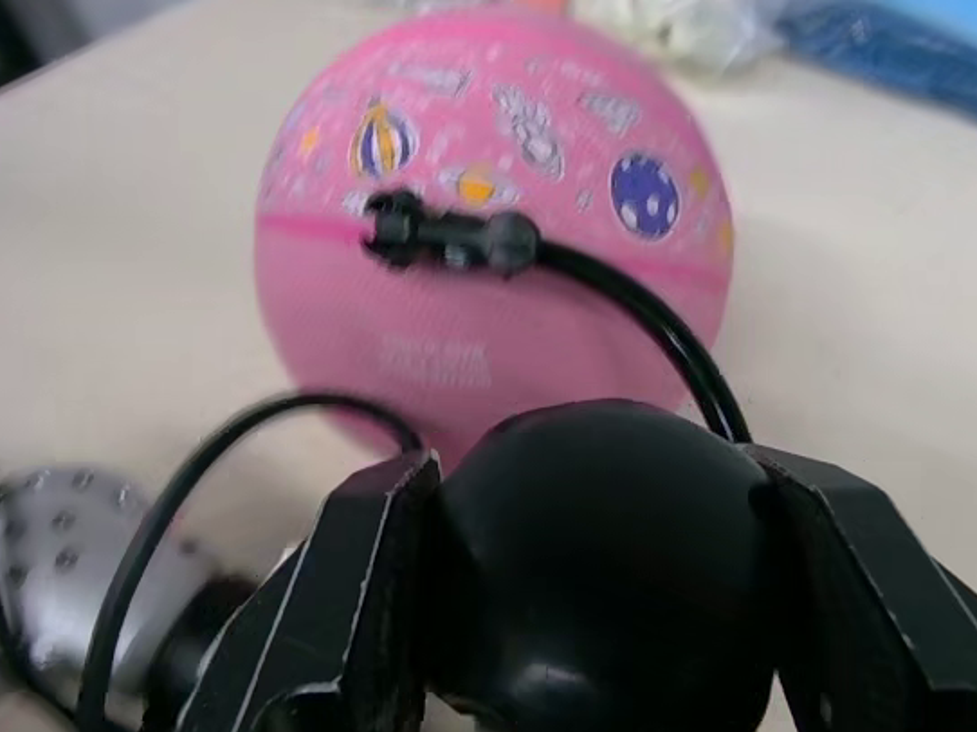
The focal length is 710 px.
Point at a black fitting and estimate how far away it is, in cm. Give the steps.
Pixel: (464, 242)
Edge pixels: (375, 226), (539, 240)
Size in the image = sqrt((539 - 375)**2 + (240 - 226)**2) = 165 px
Real size ~ 4.2 cm
Distance = focal length * real size / size in the image = 710 * 4.2 / 165 = 18.1 cm
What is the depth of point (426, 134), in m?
0.208
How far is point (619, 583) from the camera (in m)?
0.073
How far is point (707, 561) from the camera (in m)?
0.076
